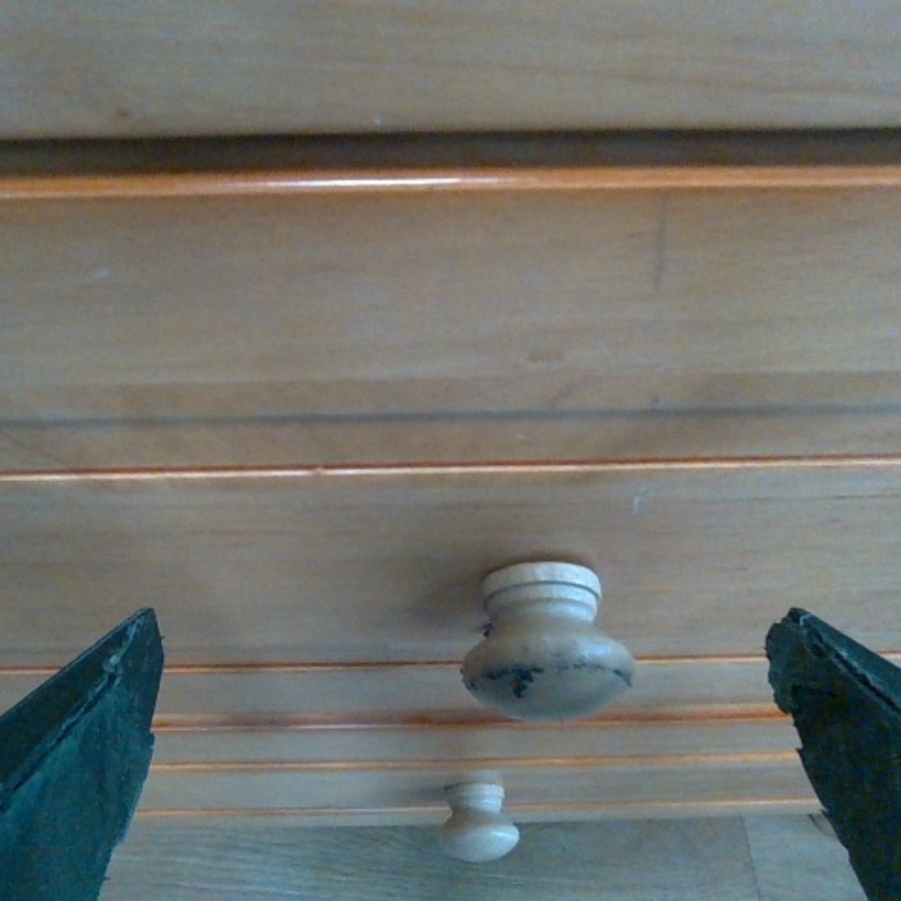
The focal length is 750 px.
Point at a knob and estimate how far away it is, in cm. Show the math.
Position in the image: (545, 665)
Opposite edges: (548, 562), (548, 719)
Span in pixels = 719 - 562 = 157 px
True span: about 2.3 cm
Depth = focal length * true span / span in pixels = 750 * 2.3 / 157 = 11.0 cm
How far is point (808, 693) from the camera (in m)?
0.09
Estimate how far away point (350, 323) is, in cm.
7.2
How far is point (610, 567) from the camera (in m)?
0.11
